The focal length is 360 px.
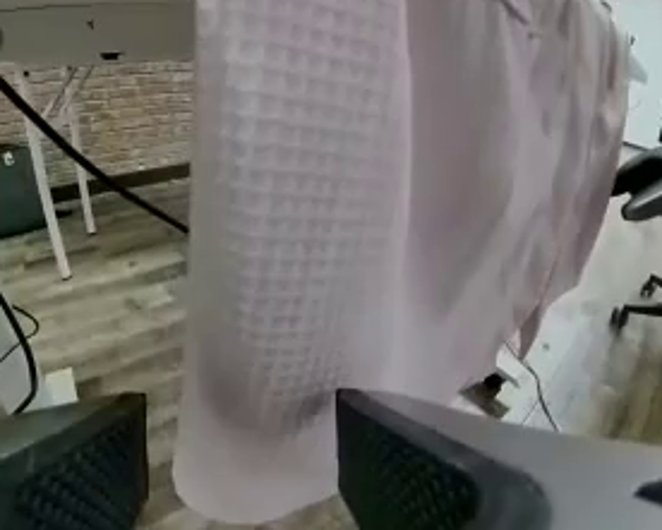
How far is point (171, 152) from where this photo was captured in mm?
1827

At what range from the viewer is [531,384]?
1.010 metres

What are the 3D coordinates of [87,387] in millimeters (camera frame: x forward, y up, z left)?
(892, -381, 691)

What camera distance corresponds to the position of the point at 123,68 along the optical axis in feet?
4.681

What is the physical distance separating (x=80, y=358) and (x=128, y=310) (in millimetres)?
254

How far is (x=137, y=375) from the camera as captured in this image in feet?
3.190

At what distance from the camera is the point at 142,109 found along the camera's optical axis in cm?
159.9

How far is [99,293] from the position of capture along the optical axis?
118.2 cm

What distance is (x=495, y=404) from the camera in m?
0.955

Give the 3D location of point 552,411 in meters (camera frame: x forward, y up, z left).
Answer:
(0.925, -0.394, -0.604)

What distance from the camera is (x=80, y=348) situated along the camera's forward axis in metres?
0.981

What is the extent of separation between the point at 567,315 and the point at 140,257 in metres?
1.714

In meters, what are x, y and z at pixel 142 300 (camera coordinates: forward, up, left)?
(1.208, -0.144, 0.679)

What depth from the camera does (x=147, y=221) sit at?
160.5 cm
